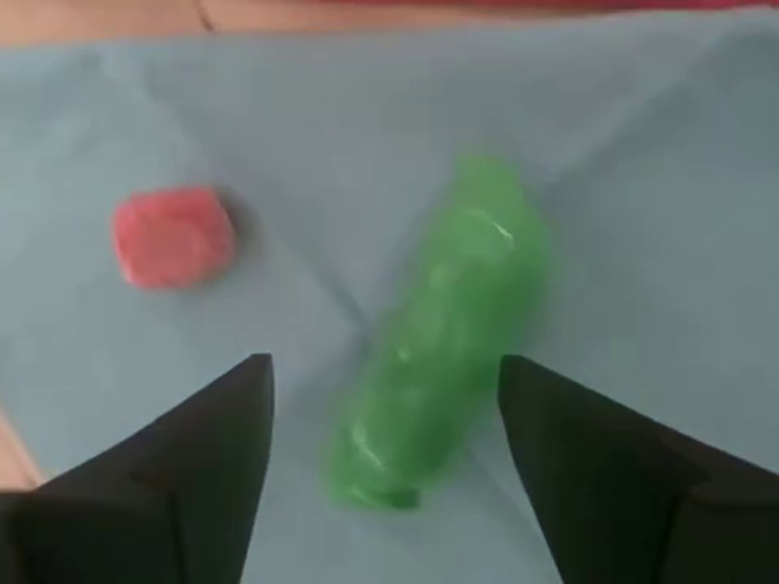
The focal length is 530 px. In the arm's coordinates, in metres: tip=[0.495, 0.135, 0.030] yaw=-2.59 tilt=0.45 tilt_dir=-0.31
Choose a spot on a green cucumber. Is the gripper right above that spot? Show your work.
Green cucumber: pixel (440, 382)
Going straight down, the gripper lands at: (408, 370)
Offset right in the picture ≈ 0.006 m
Offset up in the picture ≈ -0.003 m
Picture right, in the arm's axes = (cos(yaw), sin(yaw)) = (cos(-2.59), sin(-2.59)) = (-0.852, -0.524)
Picture up, in the arm's axes = (-sin(yaw), cos(yaw)) = (0.524, -0.852)
Move = offset right · picture right + offset up · picture up = 0.006 · (-0.852, -0.524) + (-0.003) · (0.524, -0.852) = (-0.007, -0.001) m
Goal = tip + move = (0.495, 0.135) + (-0.007, -0.001) = (0.488, 0.134) m
Length of the move = √((-0.007)² + (-0.001)²) = 0.007 m
Lined up (within 0.02 m)? 0.007 < 0.02, so yes
